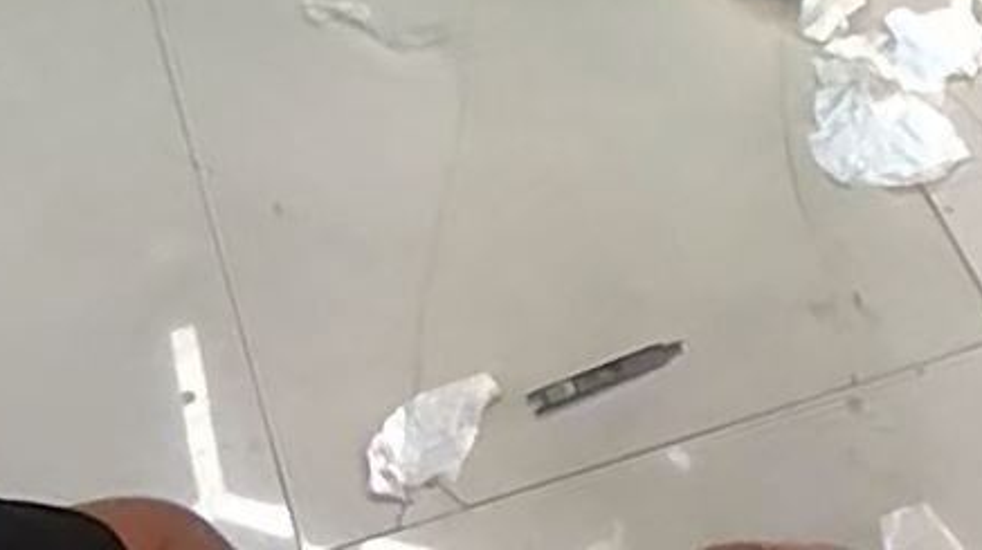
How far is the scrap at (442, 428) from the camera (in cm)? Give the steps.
Edges: (470, 376), (405, 501)
Actual size across the view ≈ 11.0 cm
Apparent size = √((470 - 405)² + (501 - 376)²) = 141 px
Focal length ≈ 1300 px
Distance from the camera = focal length × actual size / apparent size = 1300 × 11.0 / 141 = 101.4 cm
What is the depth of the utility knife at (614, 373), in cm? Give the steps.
Edges: (530, 406), (684, 345)
Actual size across the view ≈ 13.4 cm
Apparent size = √((684 - 530)² + (406 - 345)²) = 166 px
Distance from the camera = focal length × actual size / apparent size = 1300 × 13.4 / 166 = 104.9 cm
